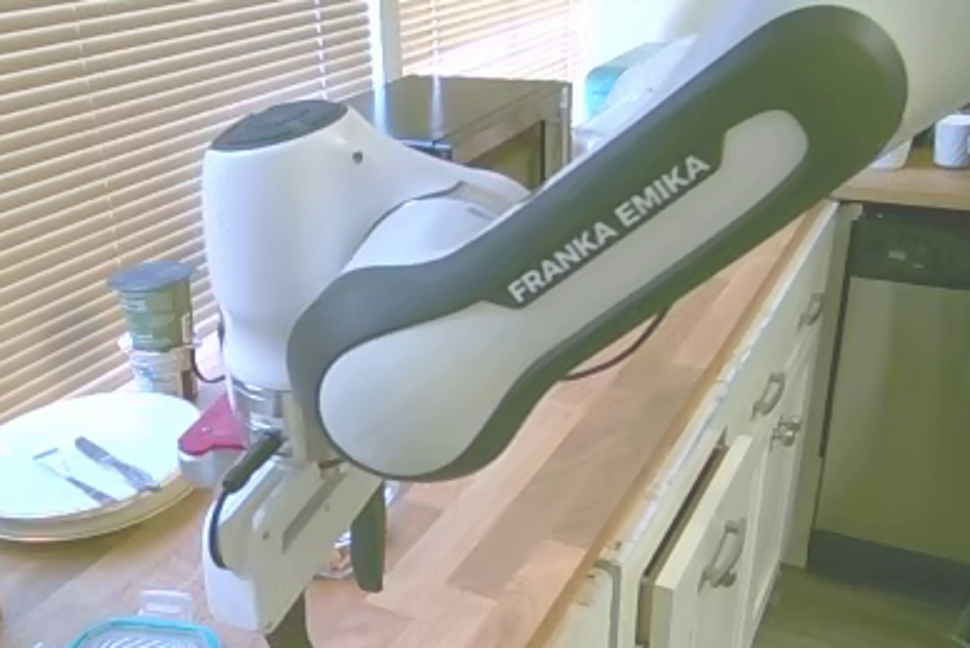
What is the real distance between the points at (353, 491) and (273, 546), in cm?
9.0
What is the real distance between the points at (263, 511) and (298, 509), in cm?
4.0
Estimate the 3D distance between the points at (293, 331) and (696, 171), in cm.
22.2
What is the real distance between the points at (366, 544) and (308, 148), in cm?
30.6
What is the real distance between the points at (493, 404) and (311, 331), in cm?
8.0
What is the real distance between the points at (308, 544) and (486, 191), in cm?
22.2
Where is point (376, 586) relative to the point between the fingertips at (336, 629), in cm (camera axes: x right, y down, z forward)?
2.6, -2.4, 2.2
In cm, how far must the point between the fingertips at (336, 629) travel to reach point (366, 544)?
6.0
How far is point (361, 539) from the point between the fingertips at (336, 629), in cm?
6.2
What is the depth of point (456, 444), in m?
0.392
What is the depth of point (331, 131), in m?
0.453
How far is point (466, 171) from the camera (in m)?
0.478
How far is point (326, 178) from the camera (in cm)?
45.5
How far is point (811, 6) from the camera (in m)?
0.321
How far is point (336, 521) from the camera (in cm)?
58.3
